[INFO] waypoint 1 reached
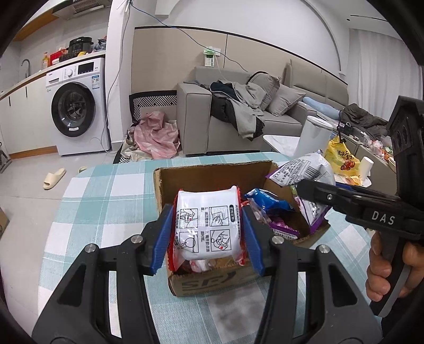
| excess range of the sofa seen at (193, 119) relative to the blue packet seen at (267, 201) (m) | 1.01 |
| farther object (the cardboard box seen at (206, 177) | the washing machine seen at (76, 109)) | washing machine |
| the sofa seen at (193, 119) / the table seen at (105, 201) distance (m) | 1.05 |
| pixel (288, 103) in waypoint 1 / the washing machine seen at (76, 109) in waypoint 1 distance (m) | 2.51 |
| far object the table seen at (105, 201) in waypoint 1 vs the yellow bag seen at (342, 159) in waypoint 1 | yellow bag |
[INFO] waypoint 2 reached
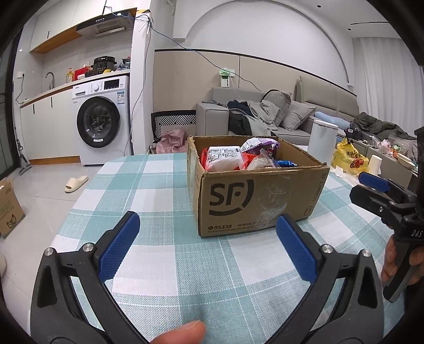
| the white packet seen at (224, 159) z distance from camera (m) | 0.25 |
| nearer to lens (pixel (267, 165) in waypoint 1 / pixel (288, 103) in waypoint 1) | pixel (267, 165) in waypoint 1 |
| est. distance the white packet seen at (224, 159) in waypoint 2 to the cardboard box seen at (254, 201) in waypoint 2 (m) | 0.08 |
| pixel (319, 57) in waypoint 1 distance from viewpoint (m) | 2.17 |
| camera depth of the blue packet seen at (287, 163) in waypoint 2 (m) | 0.32 |
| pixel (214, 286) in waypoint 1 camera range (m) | 0.18 |
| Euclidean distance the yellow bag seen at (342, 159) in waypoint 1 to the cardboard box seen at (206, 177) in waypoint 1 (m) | 0.98 |
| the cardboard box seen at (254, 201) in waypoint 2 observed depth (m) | 0.24 |
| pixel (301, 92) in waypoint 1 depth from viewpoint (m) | 1.80 |
